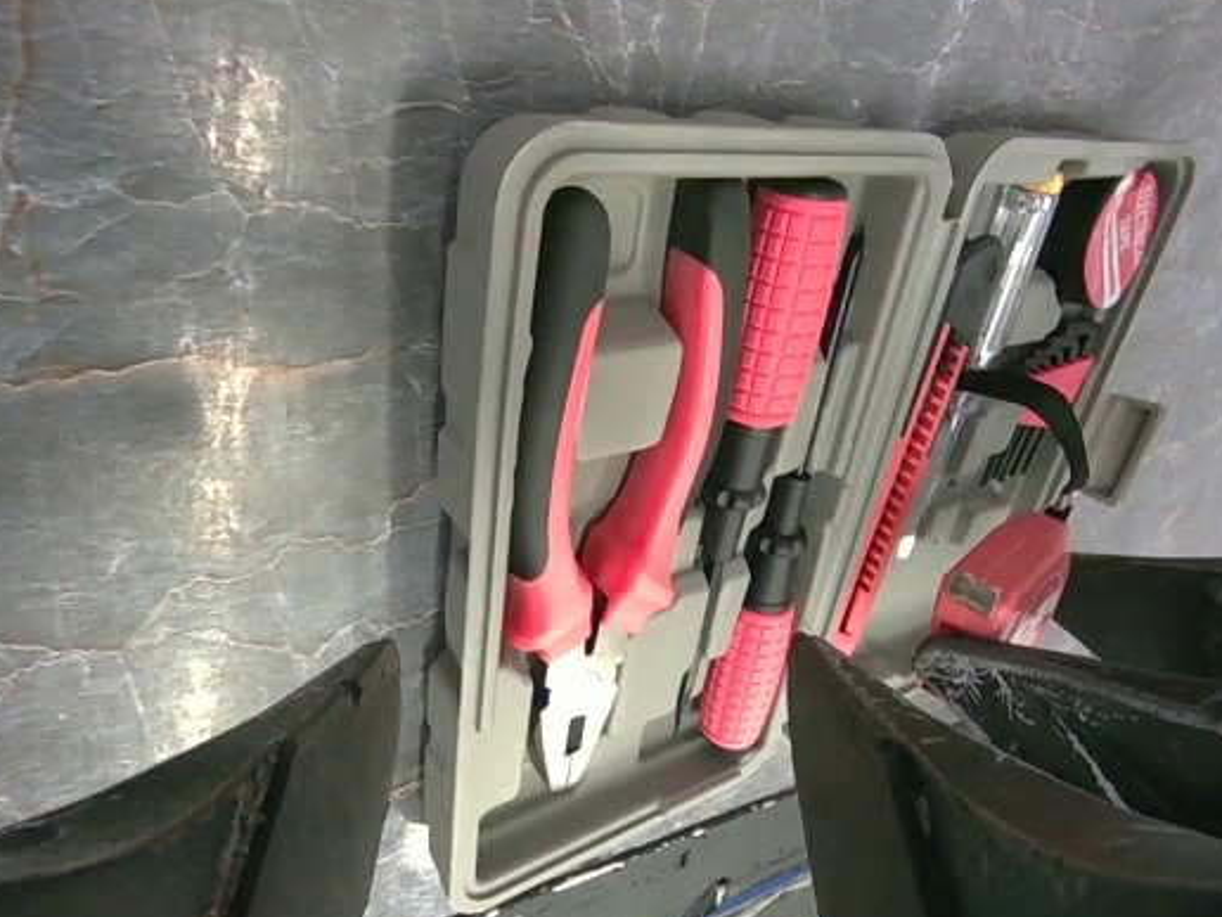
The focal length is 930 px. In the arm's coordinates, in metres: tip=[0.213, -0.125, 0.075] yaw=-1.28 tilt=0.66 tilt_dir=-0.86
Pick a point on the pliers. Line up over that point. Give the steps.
Pliers: at (576, 607)
Going straight down, the gripper lands at: (434, 509)
Error right in the image ≈ 0.026 m
Error up in the image ≈ -0.031 m
Image right, in the arm's axes = (cos(yaw), sin(yaw)) = (cos(-1.28), sin(-1.28)) = (0.287, -0.958)
Image up, in the arm's axes = (-sin(yaw), cos(yaw)) = (0.958, 0.287)
Move = error right × image right + error up × image up = 0.026 × (0.287, -0.958) + (-0.031) × (0.958, 0.287) = (-0.022, -0.034) m
New position = tip + move = (0.213, -0.125) + (-0.022, -0.034) = (0.191, -0.159) m
Length of the move = √((-0.022)² + (-0.034)²) = 0.040 m
Lined up already (within 0.02 m)? 0.040 ≥ 0.02, so no
